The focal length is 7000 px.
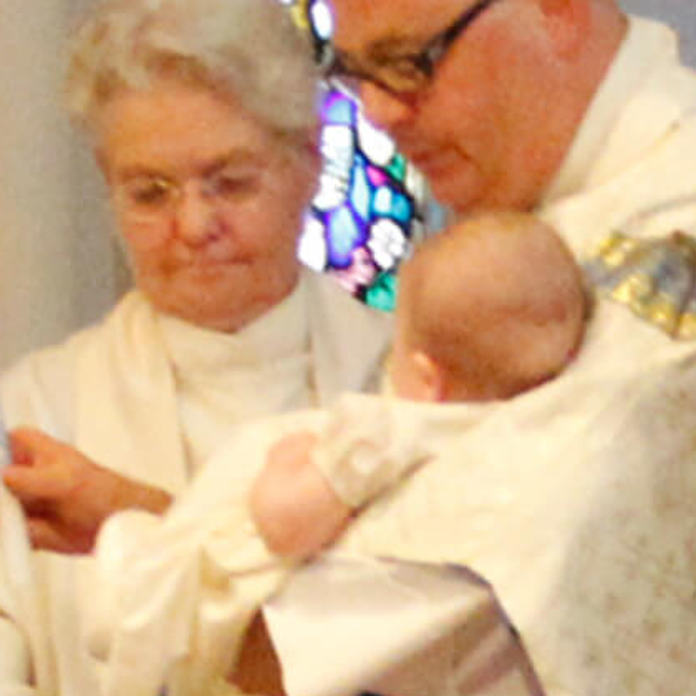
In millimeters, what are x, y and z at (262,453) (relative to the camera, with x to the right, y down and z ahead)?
(-77, 95, 6289)

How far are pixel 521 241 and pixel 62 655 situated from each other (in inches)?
65.4

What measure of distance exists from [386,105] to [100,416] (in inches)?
47.5

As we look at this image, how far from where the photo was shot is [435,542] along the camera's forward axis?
20.0 ft

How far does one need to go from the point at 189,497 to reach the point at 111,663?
194mm

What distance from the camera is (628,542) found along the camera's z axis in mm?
6116

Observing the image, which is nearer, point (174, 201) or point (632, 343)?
point (632, 343)

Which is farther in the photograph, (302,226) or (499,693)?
(302,226)

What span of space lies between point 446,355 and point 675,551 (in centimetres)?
27

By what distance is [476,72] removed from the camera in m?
6.66

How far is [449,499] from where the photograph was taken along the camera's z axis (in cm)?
609

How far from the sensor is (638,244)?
635 centimetres

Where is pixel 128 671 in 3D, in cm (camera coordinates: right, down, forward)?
(-19, 28, 614)

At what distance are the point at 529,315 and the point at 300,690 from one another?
45cm

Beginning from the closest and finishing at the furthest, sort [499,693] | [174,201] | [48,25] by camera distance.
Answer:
[499,693]
[174,201]
[48,25]

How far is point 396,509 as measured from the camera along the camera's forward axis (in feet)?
20.1

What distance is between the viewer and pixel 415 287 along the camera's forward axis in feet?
20.1

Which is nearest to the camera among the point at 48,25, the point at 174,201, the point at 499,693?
the point at 499,693

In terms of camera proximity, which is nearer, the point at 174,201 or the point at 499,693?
the point at 499,693

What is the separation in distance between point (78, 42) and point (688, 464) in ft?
5.28

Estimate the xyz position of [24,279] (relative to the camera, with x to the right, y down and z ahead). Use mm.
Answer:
(-477, -101, 10313)

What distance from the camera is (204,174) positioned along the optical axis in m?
7.45

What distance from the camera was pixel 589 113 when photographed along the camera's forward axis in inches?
266
